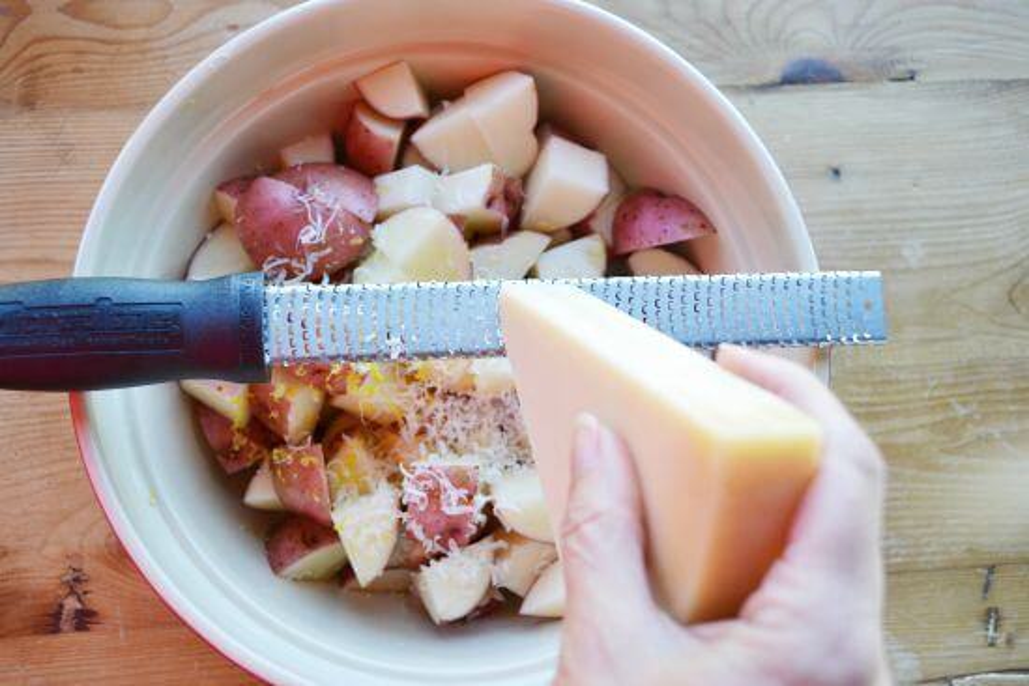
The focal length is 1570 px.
depth reading for the perforated metal blade at (640, 300): 22.8 inches.
more remote of the diced potato piece at (367, 529) and the block of cheese at (672, 440): The diced potato piece.
real length of the red potato at (298, 230): 2.1 inches.
real distance the block of cheese at (672, 440) to the red potato at (298, 230): 9.0 inches.
